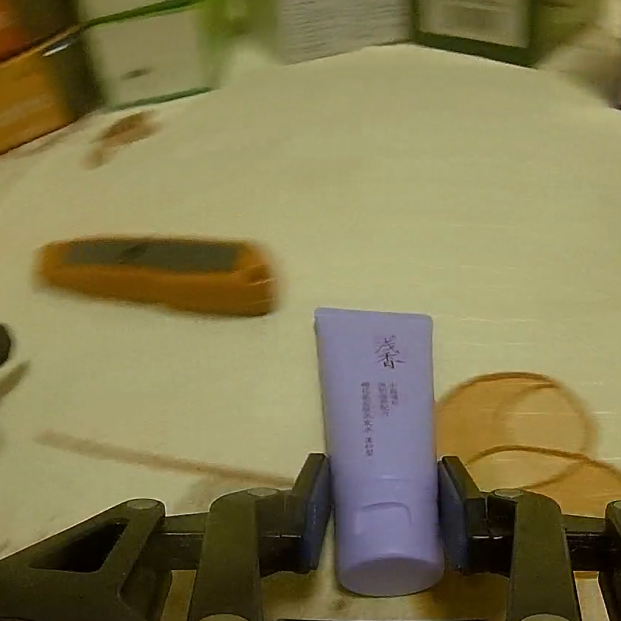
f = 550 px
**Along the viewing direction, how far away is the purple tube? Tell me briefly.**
16.1 cm, roughly.

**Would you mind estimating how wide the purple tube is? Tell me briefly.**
2.7 cm

